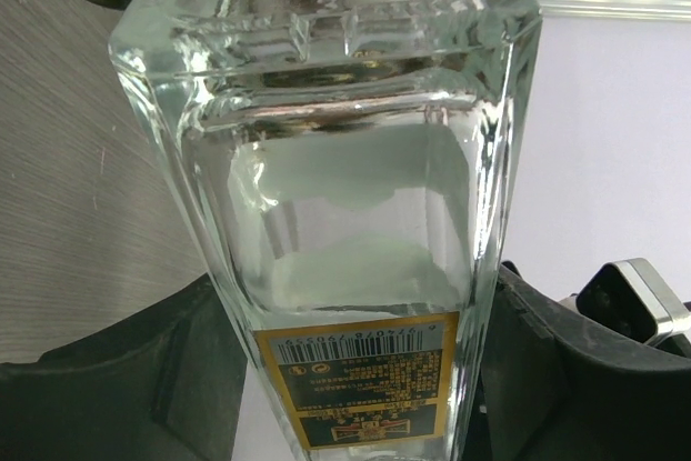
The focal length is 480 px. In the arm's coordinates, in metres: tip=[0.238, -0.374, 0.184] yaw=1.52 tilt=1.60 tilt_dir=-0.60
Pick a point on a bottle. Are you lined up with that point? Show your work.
Bottle: at (323, 63)
Going straight down, the gripper lands: left of the image
Offset right in the image ≈ 0.080 m
Offset up in the image ≈ -0.030 m
Image right, in the arm's axes = (cos(yaw), sin(yaw)) = (cos(1.52), sin(1.52)) = (0.051, 0.999)
Image up, in the arm's axes = (-sin(yaw), cos(yaw)) = (-0.999, 0.051)
Move = offset right × image right + offset up × image up = 0.080 × (0.051, 0.999) + (-0.030) × (-0.999, 0.051) = (0.034, 0.078) m
Goal = tip + move = (0.238, -0.374) + (0.034, 0.078) = (0.272, -0.296) m
Distance to move = √(0.034² + 0.078²) = 0.085 m
Lined up (within 0.02 m)? 0.085 ≥ 0.02, so no
